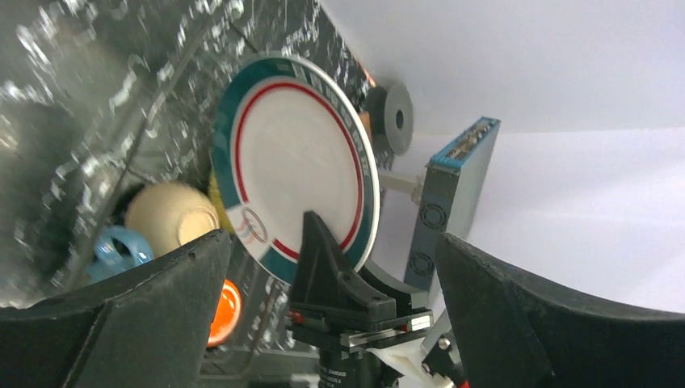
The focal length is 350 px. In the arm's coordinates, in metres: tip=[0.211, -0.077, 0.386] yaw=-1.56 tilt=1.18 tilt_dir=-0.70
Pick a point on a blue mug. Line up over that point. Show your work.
Blue mug: at (112, 263)
Going straight down, the gripper lands at: (13, 193)
Error right in the image ≈ 0.056 m
Error up in the image ≈ -0.075 m
Image right, in the arm's axes = (cos(yaw), sin(yaw)) = (cos(-1.56), sin(-1.56)) = (0.011, -1.000)
Image up, in the arm's axes = (-sin(yaw), cos(yaw)) = (1.000, 0.011)
Move = error right × image right + error up × image up = 0.056 × (0.011, -1.000) + (-0.075) × (1.000, 0.011) = (-0.074, -0.057) m
Goal = tip + move = (0.211, -0.077) + (-0.074, -0.057) = (0.137, -0.134) m
Length of the move = √((-0.074)² + (-0.057)²) = 0.093 m
Lined up before the move (within 0.02 m)? 0.093 ≥ 0.02, so no
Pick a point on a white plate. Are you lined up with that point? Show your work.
White plate: at (293, 162)
Going straight down, the gripper lands at: (13, 193)
Error right in the image ≈ 0.114 m
Error up in the image ≈ 0.032 m
Image right, in the arm's axes = (cos(yaw), sin(yaw)) = (cos(-1.56), sin(-1.56)) = (0.011, -1.000)
Image up, in the arm's axes = (-sin(yaw), cos(yaw)) = (1.000, 0.011)
Move = error right × image right + error up × image up = 0.114 × (0.011, -1.000) + 0.032 × (1.000, 0.011) = (0.033, -0.114) m
Goal = tip + move = (0.211, -0.077) + (0.033, -0.114) = (0.244, -0.191) m
Length of the move = √(0.033² + (-0.114)²) = 0.119 m
Lined up (within 0.02 m)? 0.119 ≥ 0.02, so no
